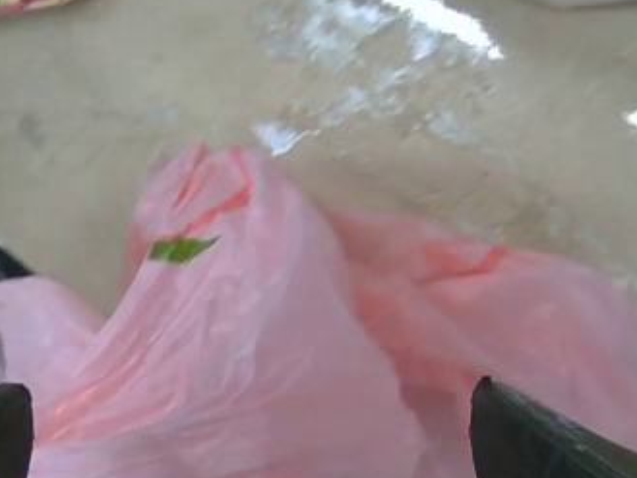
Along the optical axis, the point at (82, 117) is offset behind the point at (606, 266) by 10.6 centimetres.
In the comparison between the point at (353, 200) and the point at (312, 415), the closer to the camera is the point at (312, 415).
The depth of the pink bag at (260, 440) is 19.1 centimetres.
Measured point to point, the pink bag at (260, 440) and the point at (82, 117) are 28.6 centimetres apart.
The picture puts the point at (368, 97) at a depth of 35.7 centimetres.
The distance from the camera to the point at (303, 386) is 20.0 centimetres.
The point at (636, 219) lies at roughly 31.2 centimetres from the camera.
